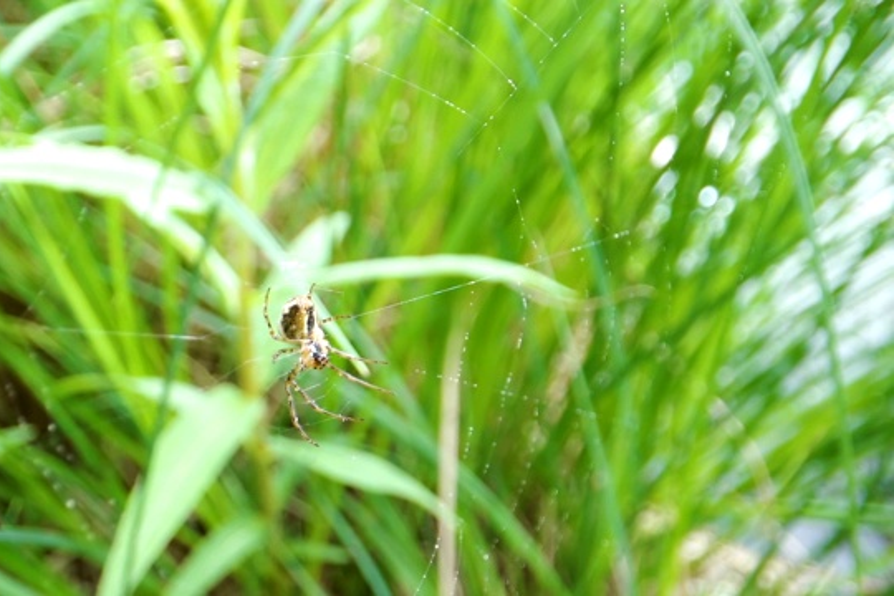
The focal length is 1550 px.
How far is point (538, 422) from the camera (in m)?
0.298
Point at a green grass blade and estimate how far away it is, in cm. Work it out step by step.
Location: (358, 471)
Edges: (270, 439), (451, 512)
Apparent size = sqrt((451 - 270)^2 + (512 - 439)^2) = 195 px
Actual size ≈ 3.3 cm
Distance = focal length * actual size / apparent size = 1550 * 3.3 / 195 = 26.2 cm
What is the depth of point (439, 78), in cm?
30.5
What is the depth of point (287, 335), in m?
0.287
